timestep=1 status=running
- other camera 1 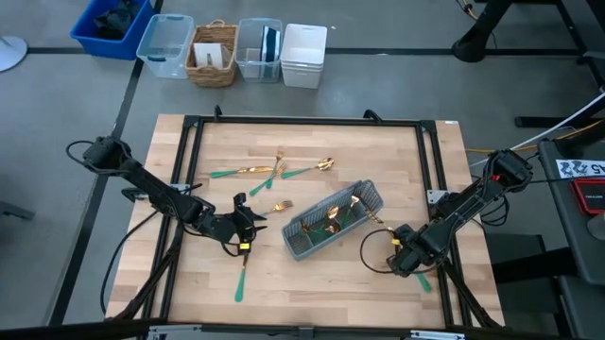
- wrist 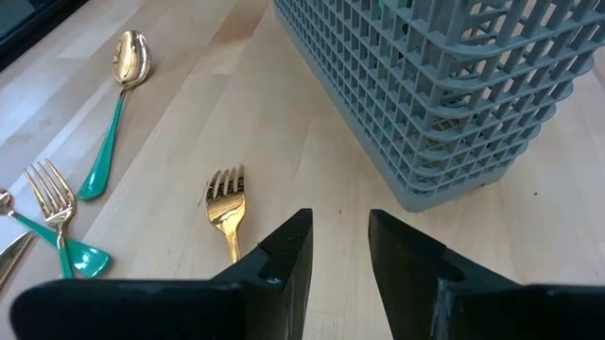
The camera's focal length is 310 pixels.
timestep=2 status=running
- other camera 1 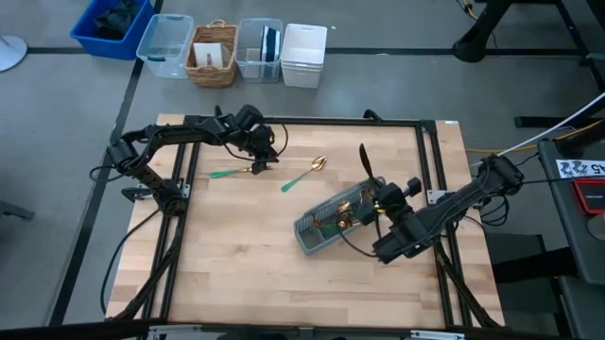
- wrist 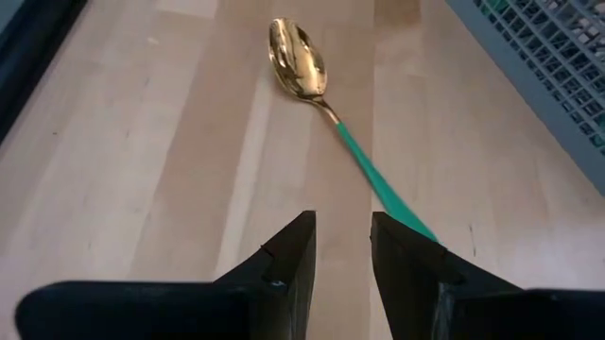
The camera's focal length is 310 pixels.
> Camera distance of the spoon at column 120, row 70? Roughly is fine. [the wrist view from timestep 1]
31 centimetres
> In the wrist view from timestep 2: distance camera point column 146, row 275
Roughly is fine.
18 centimetres
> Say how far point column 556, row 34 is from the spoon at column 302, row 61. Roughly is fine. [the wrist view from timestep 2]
21 centimetres
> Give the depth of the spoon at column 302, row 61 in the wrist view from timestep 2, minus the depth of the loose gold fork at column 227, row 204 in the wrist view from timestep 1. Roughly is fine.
3 centimetres
